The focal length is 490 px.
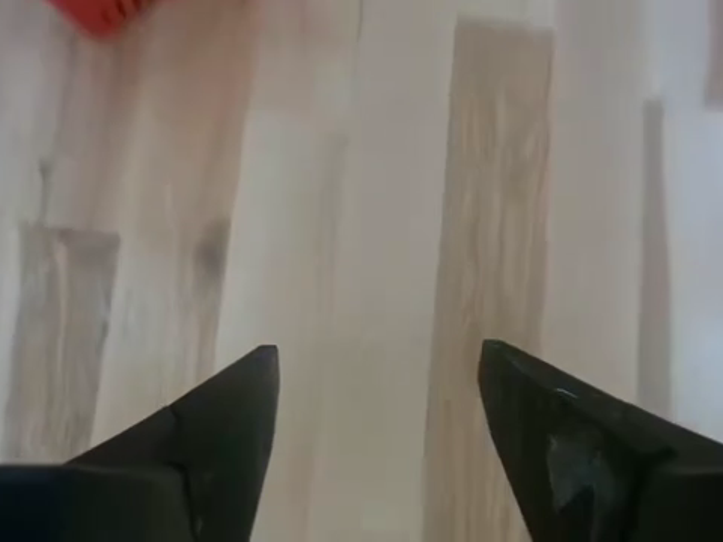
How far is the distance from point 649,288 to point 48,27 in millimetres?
282

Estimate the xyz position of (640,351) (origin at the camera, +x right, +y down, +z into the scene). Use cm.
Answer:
(11.9, 3.4, 21.2)

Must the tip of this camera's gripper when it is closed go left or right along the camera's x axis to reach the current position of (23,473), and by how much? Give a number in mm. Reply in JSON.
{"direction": "left", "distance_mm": 30}

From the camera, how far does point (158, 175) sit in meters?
0.20

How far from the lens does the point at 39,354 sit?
0.607ft

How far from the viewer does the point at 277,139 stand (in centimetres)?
20.6

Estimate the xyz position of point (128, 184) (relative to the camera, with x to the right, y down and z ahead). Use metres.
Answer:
(-0.096, -0.036, 0.197)

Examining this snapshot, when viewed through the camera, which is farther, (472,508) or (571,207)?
(571,207)

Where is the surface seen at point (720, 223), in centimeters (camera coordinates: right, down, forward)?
(16.1, -2.1, 22.4)

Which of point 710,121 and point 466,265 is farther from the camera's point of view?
point 710,121

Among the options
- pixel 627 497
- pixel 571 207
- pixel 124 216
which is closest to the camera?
pixel 627 497

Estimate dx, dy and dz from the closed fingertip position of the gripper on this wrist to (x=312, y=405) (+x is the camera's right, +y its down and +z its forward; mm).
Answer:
(-25, 34, 85)

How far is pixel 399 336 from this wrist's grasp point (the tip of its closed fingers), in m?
0.09

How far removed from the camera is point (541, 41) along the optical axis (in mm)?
225

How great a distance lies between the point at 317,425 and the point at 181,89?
151mm

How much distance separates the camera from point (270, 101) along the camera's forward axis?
20.8 centimetres

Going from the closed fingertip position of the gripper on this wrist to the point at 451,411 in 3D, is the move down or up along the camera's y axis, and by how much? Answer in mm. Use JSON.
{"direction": "down", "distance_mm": 37}

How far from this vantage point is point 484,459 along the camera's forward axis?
0.654 feet

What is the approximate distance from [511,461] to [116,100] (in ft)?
0.66

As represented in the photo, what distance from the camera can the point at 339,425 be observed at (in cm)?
19.5

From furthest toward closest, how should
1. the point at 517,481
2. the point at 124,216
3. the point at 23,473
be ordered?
the point at 124,216, the point at 517,481, the point at 23,473

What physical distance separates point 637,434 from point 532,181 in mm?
167

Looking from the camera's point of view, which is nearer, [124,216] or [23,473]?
[23,473]

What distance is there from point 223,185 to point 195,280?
0.135ft

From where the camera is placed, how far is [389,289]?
8.01 inches

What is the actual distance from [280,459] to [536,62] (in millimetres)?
205

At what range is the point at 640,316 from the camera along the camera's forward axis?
214mm
